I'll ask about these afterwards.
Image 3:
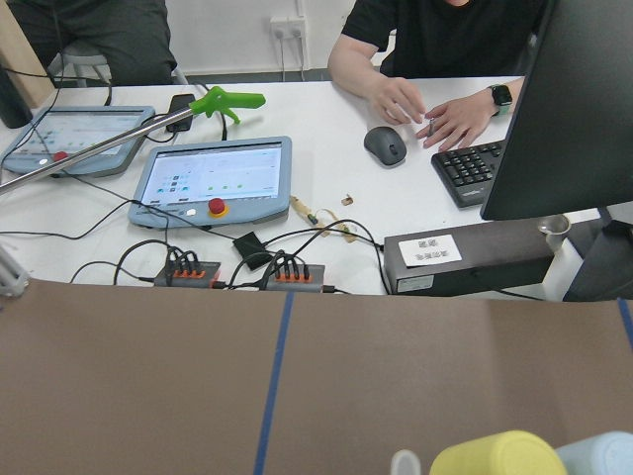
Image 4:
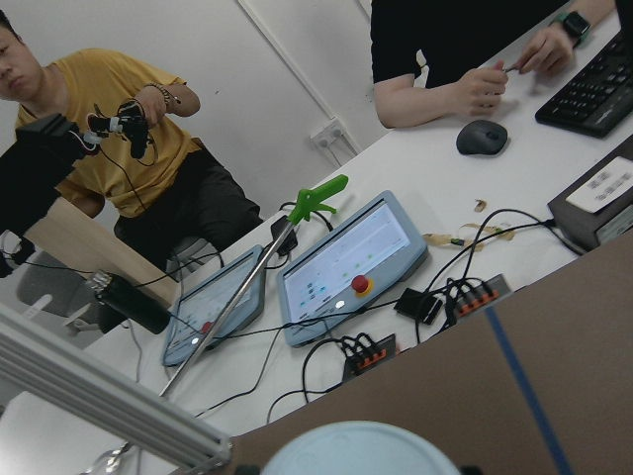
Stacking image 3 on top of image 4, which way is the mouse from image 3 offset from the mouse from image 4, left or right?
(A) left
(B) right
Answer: (A)
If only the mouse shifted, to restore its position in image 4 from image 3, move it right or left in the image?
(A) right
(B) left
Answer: (A)
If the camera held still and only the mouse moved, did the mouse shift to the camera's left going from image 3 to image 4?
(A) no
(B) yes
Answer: (A)
